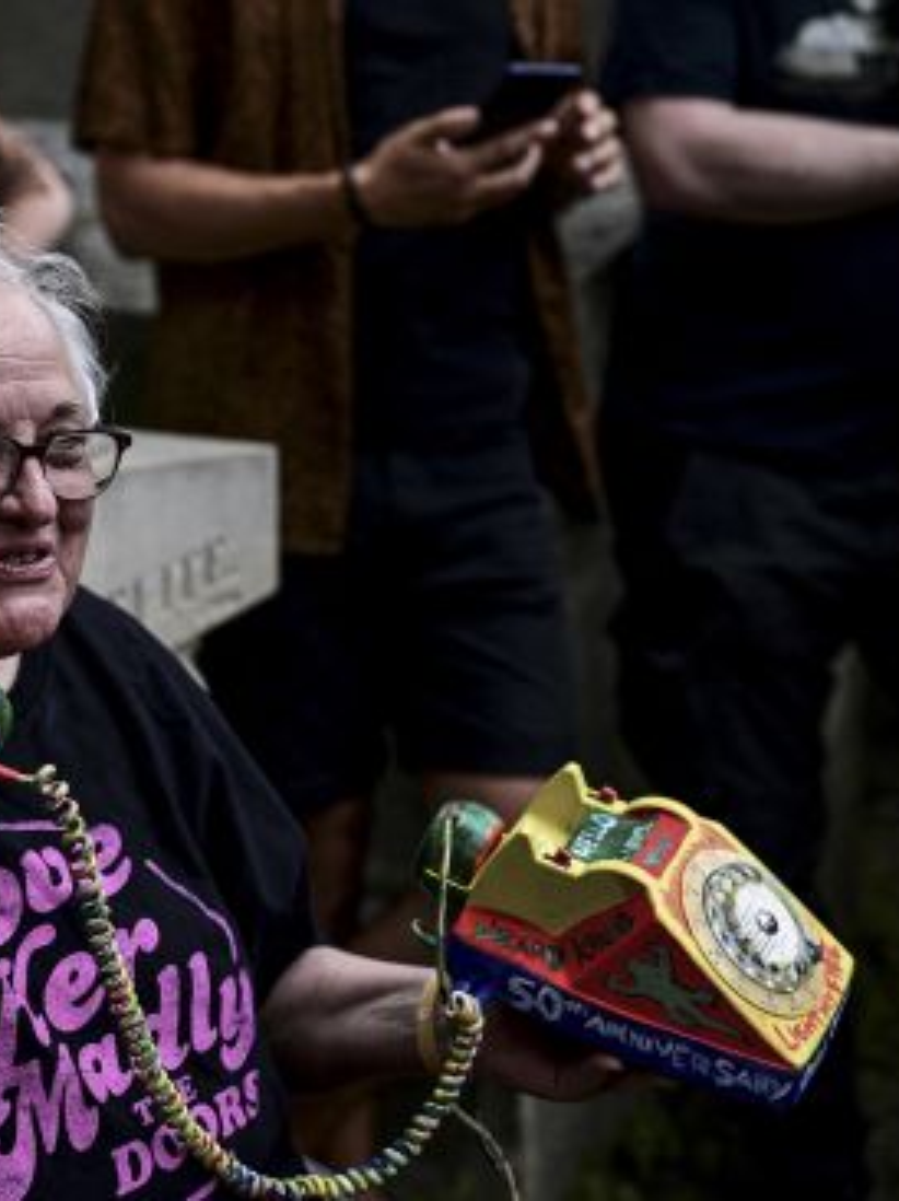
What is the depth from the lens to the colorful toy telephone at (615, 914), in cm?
226.0
